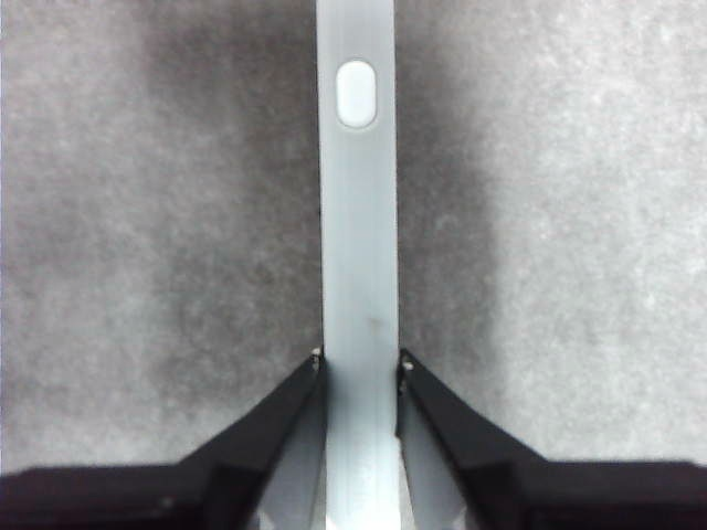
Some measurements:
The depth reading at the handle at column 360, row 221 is 117 mm.
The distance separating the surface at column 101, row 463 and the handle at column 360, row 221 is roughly 92 mm.
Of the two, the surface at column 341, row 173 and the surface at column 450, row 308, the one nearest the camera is the surface at column 341, row 173.
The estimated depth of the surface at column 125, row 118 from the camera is 136 mm.
